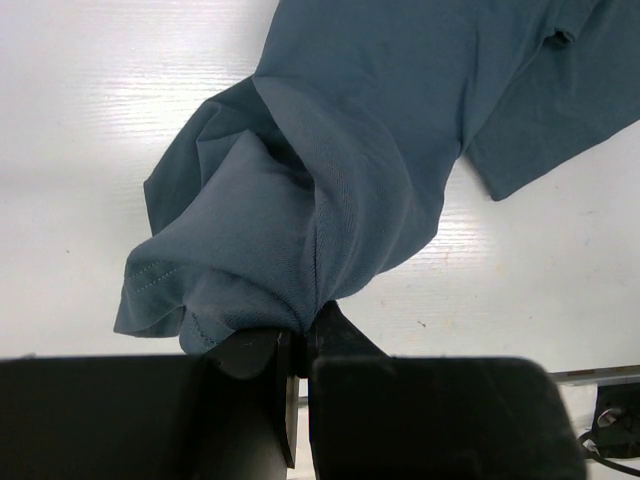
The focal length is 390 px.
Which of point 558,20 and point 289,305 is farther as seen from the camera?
point 558,20

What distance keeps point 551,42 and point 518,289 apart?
8.41 inches

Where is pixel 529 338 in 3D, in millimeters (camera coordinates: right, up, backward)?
(207, -93, -388)

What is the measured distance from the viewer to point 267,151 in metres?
0.261

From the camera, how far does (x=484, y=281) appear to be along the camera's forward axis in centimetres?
36.6

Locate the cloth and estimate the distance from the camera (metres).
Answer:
(300, 250), 0.127 metres

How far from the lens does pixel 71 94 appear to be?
29.2cm

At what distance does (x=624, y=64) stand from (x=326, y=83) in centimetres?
25.3

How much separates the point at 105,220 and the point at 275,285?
26.5 cm

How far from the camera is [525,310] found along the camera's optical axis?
0.379 m

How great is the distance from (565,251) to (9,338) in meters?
0.509

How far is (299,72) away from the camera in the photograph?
0.864ft

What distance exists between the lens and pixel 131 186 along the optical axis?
1.030 feet

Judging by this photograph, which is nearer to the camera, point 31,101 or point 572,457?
point 572,457

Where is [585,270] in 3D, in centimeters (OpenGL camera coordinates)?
(25.4, -2.4, -37.5)

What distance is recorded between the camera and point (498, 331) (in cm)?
38.2

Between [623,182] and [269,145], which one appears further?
[623,182]

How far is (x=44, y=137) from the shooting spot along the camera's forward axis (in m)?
0.298
